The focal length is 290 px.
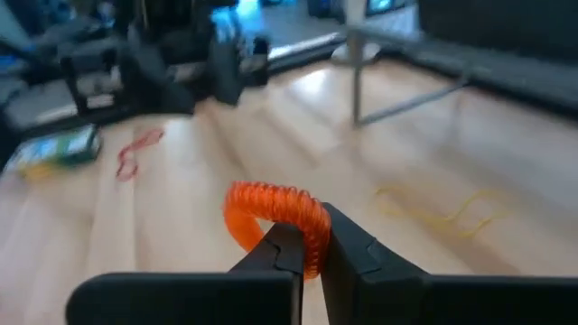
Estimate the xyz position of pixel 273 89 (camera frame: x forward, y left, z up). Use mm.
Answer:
(574, 26, 146)

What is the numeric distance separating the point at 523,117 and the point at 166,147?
503mm

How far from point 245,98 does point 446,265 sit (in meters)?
0.44

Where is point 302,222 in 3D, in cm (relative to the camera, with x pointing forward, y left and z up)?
(8.2, -0.5, -1.6)

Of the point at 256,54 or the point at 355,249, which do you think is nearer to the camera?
the point at 355,249

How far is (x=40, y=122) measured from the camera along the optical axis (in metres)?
0.55

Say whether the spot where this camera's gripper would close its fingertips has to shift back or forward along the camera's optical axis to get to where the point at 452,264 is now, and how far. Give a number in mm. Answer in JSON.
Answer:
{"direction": "forward", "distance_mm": 122}

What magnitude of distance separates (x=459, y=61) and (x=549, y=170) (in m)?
0.17

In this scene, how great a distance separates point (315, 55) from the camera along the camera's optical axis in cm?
66.0

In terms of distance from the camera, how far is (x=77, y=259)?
0.29 meters

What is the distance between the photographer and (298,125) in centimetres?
44.8

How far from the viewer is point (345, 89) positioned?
1.729 ft

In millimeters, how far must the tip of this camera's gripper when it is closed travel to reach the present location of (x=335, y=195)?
210

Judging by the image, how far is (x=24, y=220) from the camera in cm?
35.5

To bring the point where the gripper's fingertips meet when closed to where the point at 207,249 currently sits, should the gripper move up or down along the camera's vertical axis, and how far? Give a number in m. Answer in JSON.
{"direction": "down", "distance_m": 0.063}

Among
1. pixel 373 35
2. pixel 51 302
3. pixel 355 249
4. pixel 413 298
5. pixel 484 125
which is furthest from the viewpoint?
pixel 484 125

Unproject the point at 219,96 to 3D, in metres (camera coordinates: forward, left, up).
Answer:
(0.262, 0.060, 0.061)

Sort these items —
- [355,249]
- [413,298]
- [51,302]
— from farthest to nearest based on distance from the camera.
[51,302], [355,249], [413,298]

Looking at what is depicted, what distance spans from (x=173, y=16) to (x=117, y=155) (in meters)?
0.28

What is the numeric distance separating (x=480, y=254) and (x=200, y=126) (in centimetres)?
41.9

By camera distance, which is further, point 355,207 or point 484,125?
point 484,125

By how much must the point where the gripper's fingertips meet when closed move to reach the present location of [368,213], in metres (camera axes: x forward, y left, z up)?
(0.178, -0.070, -0.030)

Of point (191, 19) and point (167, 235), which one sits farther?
point (167, 235)

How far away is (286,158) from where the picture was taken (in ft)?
1.25

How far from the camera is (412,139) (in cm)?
37.8

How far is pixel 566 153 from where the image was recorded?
31.7 centimetres

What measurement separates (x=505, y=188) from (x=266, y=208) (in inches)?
11.84
